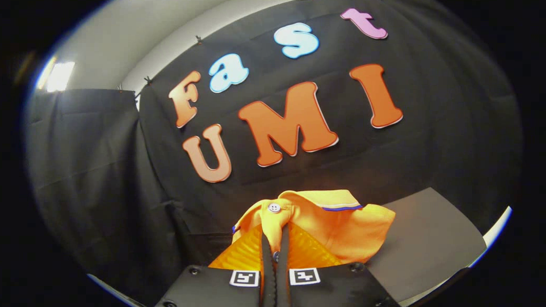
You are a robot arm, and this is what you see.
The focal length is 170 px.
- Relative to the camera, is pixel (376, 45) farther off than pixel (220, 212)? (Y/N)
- N
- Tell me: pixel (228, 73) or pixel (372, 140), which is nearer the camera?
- Pixel (372, 140)
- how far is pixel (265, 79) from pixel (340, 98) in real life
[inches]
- 14.5 inches
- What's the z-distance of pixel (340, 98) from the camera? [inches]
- 26.5 inches
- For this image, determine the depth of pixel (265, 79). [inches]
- 30.0 inches
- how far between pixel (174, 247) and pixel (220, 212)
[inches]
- 19.2 inches
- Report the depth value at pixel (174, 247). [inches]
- 34.1 inches
